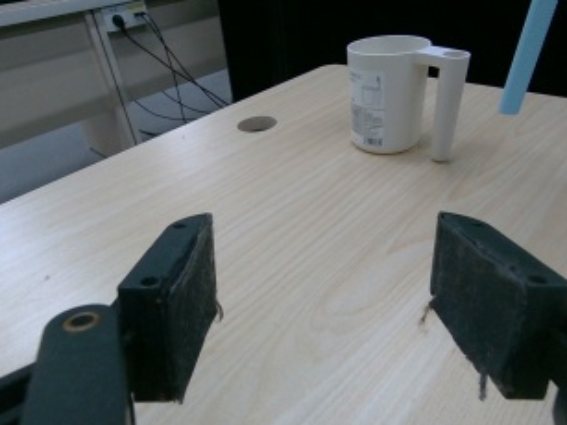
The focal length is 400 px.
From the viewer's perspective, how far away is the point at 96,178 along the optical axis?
0.412 metres

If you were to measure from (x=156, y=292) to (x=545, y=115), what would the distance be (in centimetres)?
49.6

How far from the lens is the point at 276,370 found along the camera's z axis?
0.702ft

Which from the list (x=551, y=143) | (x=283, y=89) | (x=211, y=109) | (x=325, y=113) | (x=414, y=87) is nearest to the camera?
(x=414, y=87)

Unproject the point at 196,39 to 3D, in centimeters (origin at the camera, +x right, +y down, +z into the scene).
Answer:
(-34.9, -69.5, 162.0)

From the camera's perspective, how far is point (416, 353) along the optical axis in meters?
0.213

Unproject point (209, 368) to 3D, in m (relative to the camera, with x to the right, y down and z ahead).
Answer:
(-0.040, 0.085, 0.219)

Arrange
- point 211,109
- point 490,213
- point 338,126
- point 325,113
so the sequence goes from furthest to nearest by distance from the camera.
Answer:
point 211,109, point 325,113, point 338,126, point 490,213

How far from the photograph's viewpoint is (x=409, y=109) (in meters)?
0.366

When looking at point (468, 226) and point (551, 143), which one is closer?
point (468, 226)

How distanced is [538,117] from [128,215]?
43.5 centimetres

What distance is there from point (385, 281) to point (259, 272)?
8.4 cm

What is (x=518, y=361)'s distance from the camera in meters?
0.071

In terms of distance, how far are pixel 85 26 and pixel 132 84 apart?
23.5 cm

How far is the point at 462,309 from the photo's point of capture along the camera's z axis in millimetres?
88

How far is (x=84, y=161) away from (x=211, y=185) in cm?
169.8

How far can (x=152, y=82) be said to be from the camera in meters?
1.546

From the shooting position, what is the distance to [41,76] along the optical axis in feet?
4.214

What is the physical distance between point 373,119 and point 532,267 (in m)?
0.319

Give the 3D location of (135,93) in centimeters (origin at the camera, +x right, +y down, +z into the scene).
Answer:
(-55.7, -44.9, 152.4)

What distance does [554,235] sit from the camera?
0.278 meters

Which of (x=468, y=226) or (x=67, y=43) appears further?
(x=67, y=43)

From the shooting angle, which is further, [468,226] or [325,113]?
[325,113]
